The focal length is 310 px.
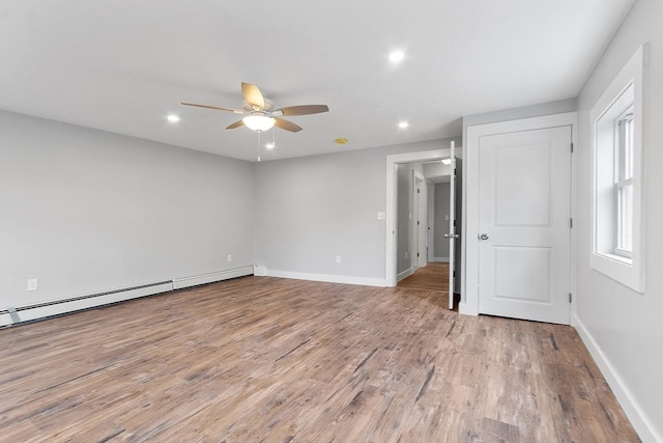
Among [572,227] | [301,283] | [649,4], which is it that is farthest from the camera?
[301,283]

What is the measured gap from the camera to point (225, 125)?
404 cm

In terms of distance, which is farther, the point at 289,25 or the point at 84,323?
the point at 84,323

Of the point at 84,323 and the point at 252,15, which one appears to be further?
the point at 84,323

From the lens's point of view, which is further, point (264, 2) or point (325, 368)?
point (325, 368)

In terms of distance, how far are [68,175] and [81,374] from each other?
278 centimetres

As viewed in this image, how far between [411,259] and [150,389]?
553 centimetres

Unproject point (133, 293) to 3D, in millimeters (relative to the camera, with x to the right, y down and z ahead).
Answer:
(-2889, 1041, 4531)

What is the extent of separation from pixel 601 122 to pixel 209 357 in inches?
145

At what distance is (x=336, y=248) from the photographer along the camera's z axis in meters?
5.73

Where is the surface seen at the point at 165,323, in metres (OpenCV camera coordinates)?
(-1.85, 1.13, 3.47)

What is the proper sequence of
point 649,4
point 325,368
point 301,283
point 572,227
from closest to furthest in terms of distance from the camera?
point 649,4, point 325,368, point 572,227, point 301,283

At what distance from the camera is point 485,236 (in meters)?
3.64

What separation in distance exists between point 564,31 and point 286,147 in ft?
13.0

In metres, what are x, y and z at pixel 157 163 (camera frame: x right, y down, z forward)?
(-2.74, -0.92, 4.91)

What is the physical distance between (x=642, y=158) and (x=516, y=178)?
6.17 feet

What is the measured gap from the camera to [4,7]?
1813mm

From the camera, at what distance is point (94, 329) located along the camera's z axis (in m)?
3.29

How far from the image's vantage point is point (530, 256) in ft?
11.2

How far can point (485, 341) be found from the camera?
2.90 m

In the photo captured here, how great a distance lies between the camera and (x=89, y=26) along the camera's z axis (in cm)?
199

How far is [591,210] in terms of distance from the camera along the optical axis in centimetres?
267

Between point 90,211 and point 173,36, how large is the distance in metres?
3.17
